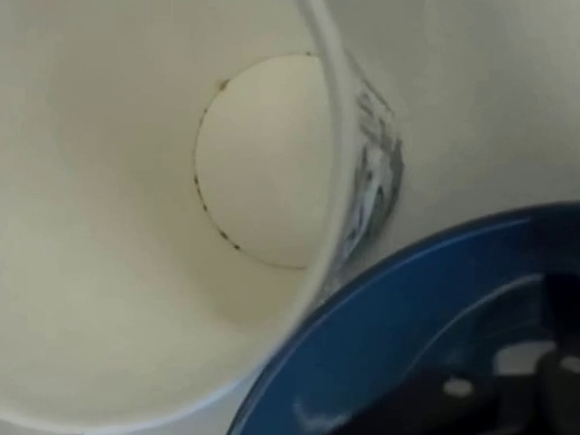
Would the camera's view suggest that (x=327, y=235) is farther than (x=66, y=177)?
No

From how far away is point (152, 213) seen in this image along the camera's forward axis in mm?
224

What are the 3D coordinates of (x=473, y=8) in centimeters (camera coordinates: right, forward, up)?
(5.2, 22.8, 5.9)

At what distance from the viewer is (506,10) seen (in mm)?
224

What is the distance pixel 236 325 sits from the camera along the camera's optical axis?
0.620 ft

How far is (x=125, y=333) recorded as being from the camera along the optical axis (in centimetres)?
17.4

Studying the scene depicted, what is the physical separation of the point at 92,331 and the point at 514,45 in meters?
0.134

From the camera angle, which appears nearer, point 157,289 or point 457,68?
point 157,289

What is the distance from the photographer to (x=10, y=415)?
0.144m

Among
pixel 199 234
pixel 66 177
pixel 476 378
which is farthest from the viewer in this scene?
pixel 199 234

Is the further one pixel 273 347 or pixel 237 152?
pixel 237 152

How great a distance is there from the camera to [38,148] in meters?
0.183

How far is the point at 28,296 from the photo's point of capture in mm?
169

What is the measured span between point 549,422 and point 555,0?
0.494 ft

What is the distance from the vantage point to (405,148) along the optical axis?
0.237 metres

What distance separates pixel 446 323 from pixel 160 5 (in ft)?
0.314

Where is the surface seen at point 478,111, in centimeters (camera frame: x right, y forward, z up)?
(5.3, 22.9, 3.0)

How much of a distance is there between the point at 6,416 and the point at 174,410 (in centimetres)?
3.0

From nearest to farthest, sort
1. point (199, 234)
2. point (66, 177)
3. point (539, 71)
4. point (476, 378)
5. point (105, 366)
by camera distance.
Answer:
point (476, 378)
point (105, 366)
point (66, 177)
point (539, 71)
point (199, 234)

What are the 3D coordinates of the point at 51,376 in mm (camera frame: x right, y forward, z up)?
(-40, 154, -28)

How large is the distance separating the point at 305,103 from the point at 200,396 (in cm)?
12.8

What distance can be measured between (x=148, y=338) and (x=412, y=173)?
96 millimetres

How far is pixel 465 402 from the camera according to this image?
0.113m
